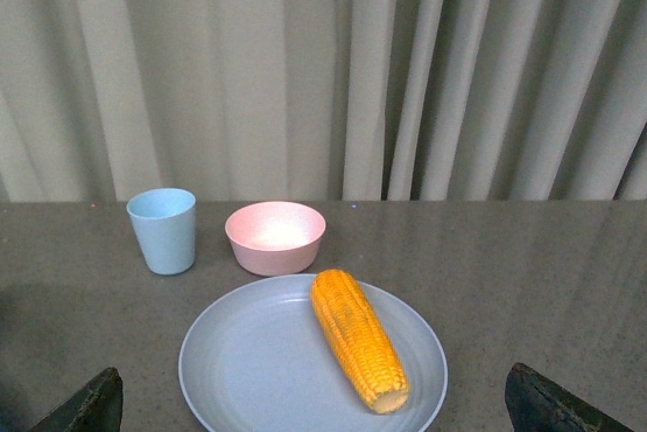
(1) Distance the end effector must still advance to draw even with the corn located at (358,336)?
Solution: ~233 millimeters.
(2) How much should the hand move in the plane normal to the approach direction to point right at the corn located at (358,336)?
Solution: Right by 61 millimeters, then down by 169 millimeters.
